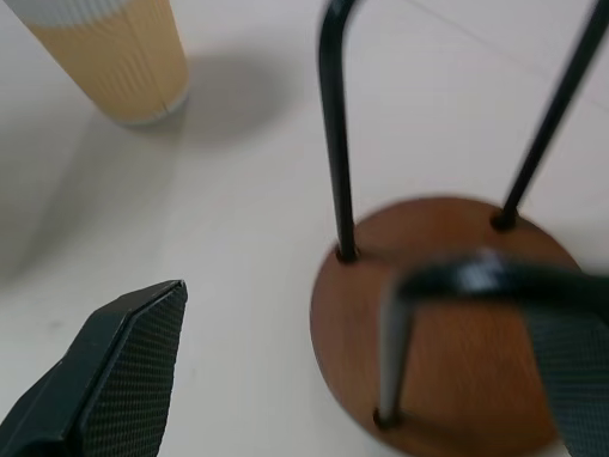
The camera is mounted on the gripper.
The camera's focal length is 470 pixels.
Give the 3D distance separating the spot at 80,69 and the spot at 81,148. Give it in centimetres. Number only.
4.4

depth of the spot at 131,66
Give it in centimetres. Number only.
22.4

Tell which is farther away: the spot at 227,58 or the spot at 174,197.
spot at 227,58

